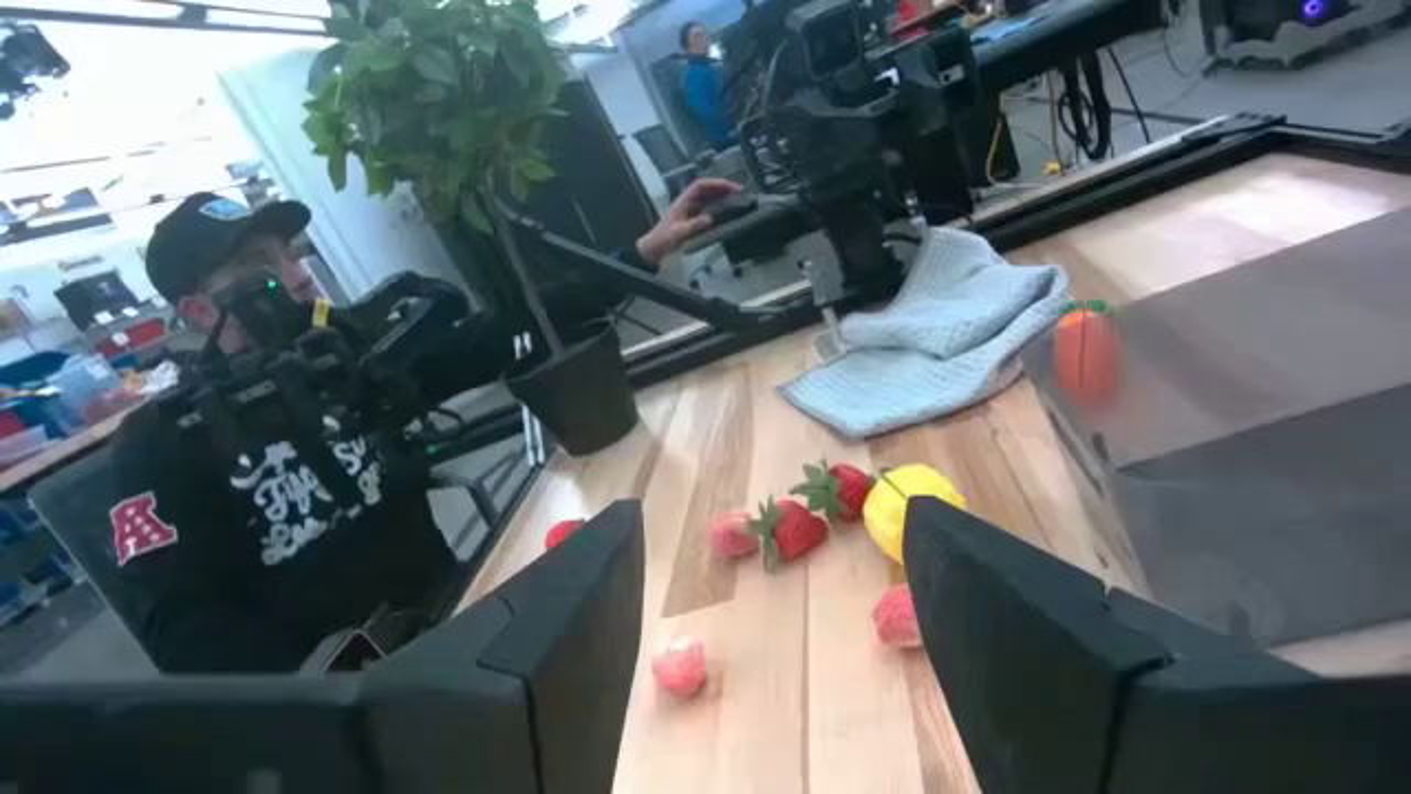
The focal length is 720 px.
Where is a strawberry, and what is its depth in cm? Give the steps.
Location: (790, 530)
Endpoints: (762, 538), (814, 514)
Size in the image = sqrt((814 - 762)**2 + (538 - 514)**2) = 57 px
True size ~ 3.2 cm
Depth = focal length * true size / size in the image = 720 * 3.2 / 57 = 40.4 cm
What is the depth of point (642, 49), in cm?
429.1
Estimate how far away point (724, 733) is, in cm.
31.9
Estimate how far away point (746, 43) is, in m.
0.621
